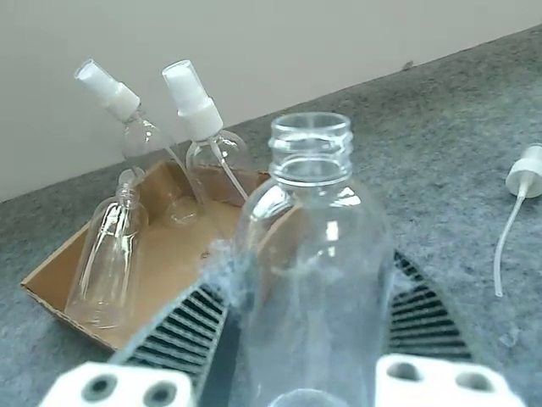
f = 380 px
- Is the bottle at 104,286 small enough across to fit a 20 mm opening?
- Nope
- What is the maximum extent of the bottle at 104,286?
- About 119 mm
- Please tell me the depth of the cardboard box as seen from the camera.
- About 312 mm
